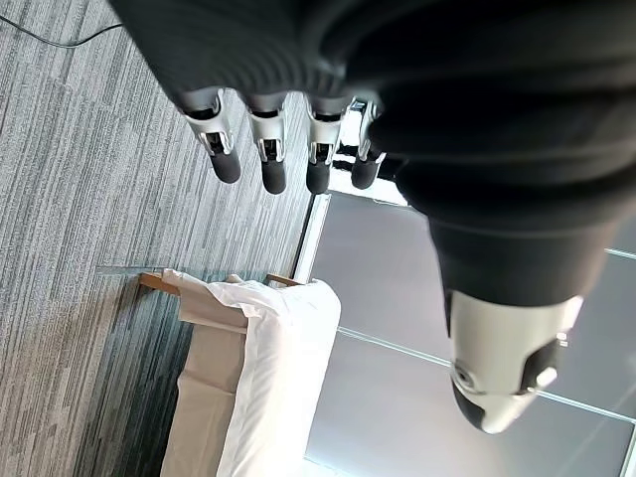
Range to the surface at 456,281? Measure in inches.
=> Close to 3.6 in.
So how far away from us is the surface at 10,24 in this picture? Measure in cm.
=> 55.9 cm, roughly.
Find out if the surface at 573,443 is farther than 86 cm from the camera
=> Yes
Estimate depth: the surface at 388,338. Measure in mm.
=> Roughly 2116 mm from the viewpoint.
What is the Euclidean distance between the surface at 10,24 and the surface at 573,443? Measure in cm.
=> About 291.3 cm, straight-line.
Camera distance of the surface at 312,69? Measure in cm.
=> 7.1 cm or so.
